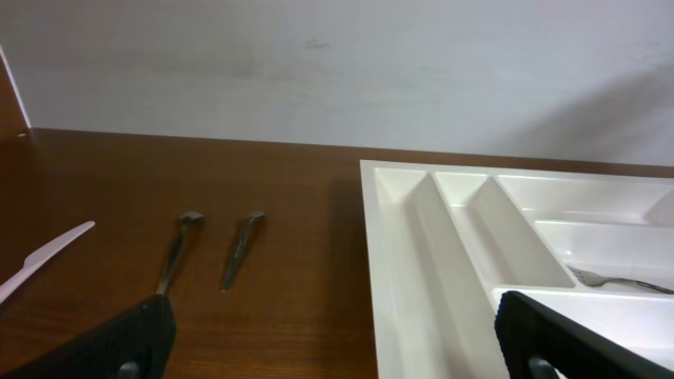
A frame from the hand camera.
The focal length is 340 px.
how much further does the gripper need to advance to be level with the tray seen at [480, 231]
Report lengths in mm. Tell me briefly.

292 millimetres along the approach axis.

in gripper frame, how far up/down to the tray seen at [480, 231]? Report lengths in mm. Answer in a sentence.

The TCP, moving up or down in the gripper's frame to center on the tray seen at [480, 231], needs to go 162 millimetres down.

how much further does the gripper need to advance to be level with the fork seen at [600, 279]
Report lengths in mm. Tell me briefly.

208 millimetres along the approach axis.

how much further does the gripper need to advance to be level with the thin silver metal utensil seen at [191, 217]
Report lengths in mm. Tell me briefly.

281 millimetres along the approach axis.

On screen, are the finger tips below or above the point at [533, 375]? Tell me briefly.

The finger tips appear above the point at [533, 375] in the image.

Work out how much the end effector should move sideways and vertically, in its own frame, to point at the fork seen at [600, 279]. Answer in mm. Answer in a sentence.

To line the gripper up with the fork seen at [600, 279] in its own frame, it should move 276 millimetres to the right and 168 millimetres down.

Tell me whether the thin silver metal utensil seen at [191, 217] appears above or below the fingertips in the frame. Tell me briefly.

The thin silver metal utensil seen at [191, 217] appears above the fingertips in the frame.

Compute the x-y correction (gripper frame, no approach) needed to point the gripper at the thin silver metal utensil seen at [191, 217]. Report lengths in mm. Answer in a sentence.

To line the gripper up with the thin silver metal utensil seen at [191, 217] in its own frame, it should move 176 millimetres to the left and 136 millimetres down.

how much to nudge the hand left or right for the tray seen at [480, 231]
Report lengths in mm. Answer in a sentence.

It's 178 millimetres to the right.

